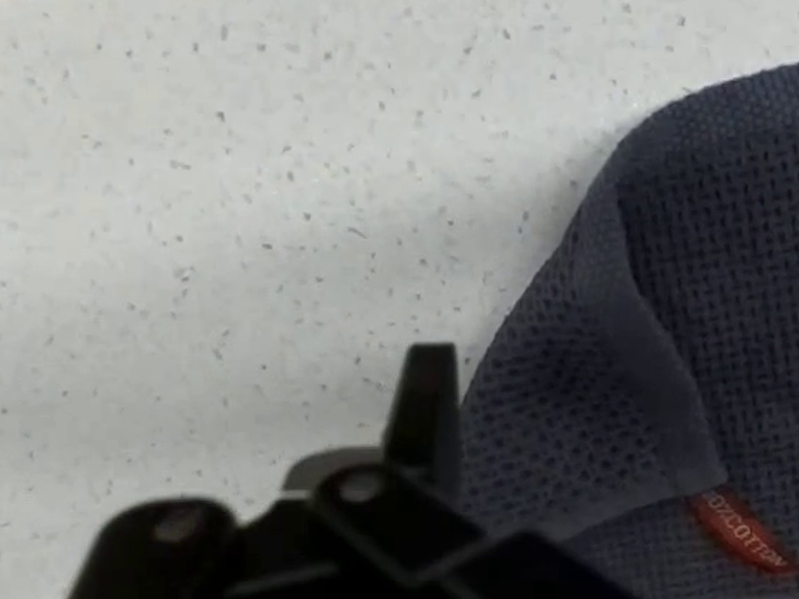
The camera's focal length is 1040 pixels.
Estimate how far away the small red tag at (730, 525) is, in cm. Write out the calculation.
Actual size ~ 3.5 cm
Endpoints: (701, 495), (779, 574)
Apparent size = sqrt((779 - 701)**2 + (574 - 495)**2) = 111 px
Depth = focal length * actual size / apparent size = 1040 * 3.5 / 111 = 32.8 cm
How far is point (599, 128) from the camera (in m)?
0.304
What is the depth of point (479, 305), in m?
0.326
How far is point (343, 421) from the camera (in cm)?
34.6
